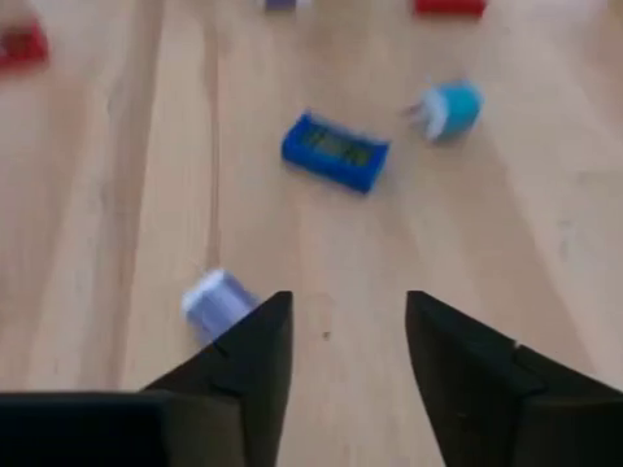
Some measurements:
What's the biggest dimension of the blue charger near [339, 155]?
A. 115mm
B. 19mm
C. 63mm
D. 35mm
C
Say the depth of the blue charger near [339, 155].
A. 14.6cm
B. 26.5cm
B
